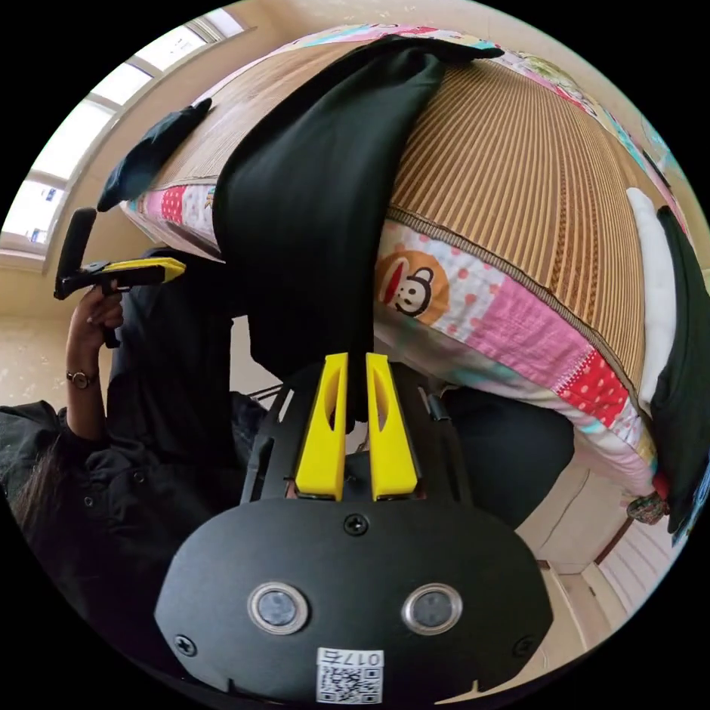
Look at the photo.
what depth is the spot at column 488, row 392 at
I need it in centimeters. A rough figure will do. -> 21 centimeters or so.
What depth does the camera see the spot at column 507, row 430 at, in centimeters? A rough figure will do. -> Its depth is about 18 centimeters.
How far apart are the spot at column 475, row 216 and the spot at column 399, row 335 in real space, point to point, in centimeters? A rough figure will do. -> 13 centimeters or so.
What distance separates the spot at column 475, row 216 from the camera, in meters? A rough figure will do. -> It's 0.13 meters away.
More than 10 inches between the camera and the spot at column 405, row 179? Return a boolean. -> False
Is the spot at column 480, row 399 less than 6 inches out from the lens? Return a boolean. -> False
